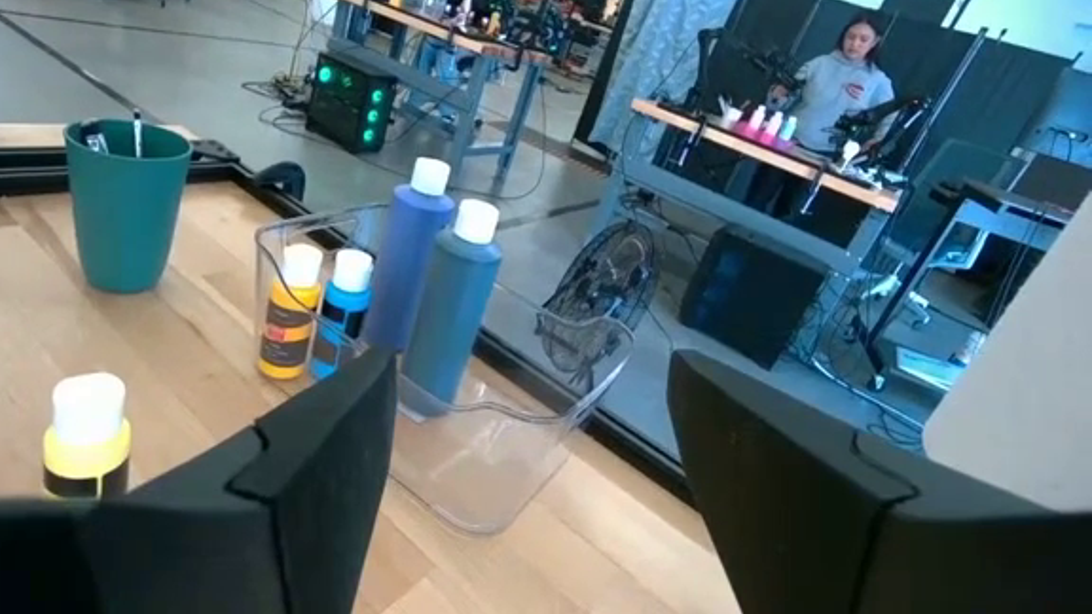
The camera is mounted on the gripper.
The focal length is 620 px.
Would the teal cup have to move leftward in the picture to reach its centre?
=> no
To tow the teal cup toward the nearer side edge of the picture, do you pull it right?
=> no
